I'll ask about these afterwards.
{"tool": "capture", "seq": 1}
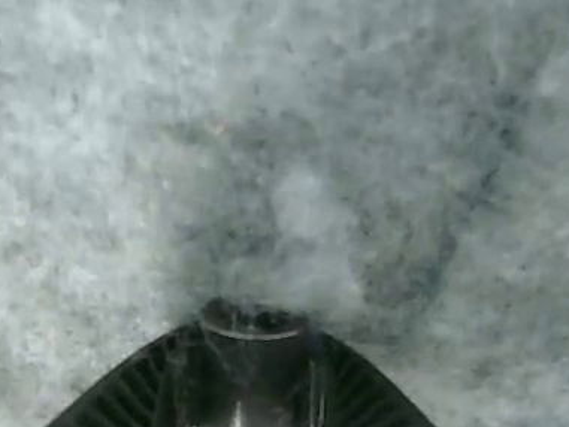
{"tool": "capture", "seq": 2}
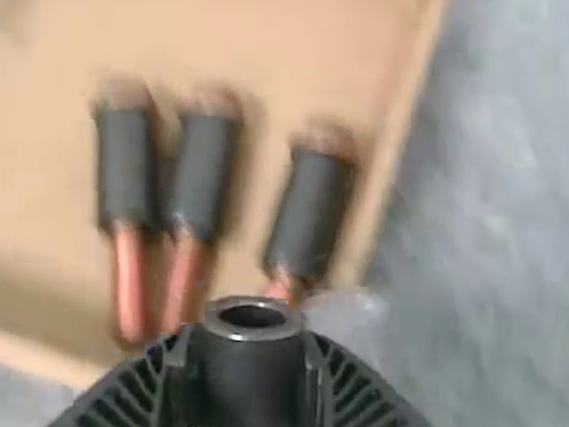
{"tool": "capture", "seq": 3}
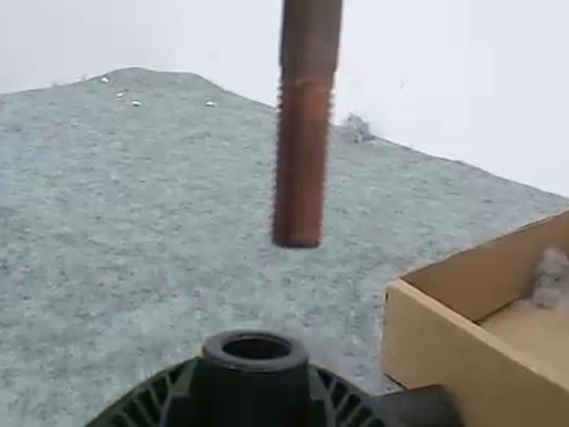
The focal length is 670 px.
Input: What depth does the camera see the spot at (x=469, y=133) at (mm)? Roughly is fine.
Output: 495 mm
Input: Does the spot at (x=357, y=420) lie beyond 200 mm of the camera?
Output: No
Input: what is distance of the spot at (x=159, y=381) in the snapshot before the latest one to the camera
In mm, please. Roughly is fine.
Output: 108 mm
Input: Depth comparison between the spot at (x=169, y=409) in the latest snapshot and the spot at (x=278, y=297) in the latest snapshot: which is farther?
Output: The spot at (x=278, y=297) in the latest snapshot
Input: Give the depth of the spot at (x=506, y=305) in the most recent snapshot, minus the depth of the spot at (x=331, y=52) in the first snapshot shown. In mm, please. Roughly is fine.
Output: 209 mm
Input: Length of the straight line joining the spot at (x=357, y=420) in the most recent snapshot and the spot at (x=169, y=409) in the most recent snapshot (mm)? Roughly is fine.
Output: 30 mm
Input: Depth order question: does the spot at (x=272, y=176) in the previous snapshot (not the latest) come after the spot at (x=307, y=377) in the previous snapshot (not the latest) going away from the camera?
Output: Yes
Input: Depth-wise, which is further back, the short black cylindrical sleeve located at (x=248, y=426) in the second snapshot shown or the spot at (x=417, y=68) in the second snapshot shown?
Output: The spot at (x=417, y=68) in the second snapshot shown
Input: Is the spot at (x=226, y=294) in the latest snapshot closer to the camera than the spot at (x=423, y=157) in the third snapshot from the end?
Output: No
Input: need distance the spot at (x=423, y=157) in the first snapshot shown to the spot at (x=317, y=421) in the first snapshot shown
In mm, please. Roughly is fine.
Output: 47 mm
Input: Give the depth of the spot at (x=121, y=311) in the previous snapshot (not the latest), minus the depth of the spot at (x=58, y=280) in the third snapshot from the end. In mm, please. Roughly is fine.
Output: 75 mm
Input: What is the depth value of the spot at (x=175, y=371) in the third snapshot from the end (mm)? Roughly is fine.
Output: 108 mm
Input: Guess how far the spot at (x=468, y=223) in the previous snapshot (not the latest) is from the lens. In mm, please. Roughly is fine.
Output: 202 mm
